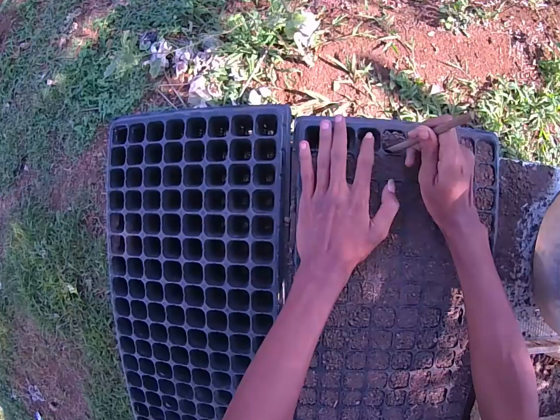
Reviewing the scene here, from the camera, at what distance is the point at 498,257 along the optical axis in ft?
1.279

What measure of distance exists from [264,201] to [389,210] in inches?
6.47

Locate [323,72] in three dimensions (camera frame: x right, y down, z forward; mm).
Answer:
(151, -511, 1111)

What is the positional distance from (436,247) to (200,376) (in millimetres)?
373

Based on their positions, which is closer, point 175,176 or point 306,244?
point 306,244

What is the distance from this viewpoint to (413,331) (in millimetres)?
371

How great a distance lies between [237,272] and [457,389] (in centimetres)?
35.8

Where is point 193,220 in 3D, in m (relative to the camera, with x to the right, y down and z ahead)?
(-0.112, 0.013, 0.410)

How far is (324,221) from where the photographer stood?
13.87 inches

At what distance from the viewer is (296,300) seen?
1.080ft

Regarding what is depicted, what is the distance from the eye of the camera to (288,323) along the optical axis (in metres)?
0.311

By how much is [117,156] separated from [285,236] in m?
0.270

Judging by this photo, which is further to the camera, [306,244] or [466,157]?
[306,244]

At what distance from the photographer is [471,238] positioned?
302 millimetres

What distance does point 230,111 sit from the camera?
39.6 cm

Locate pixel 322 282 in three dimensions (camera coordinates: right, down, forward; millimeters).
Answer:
(44, 76, 332)

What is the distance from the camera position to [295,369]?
285 mm

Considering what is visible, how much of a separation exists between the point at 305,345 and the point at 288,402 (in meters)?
0.060

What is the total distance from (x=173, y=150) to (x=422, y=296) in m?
0.377

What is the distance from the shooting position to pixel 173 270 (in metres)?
0.416
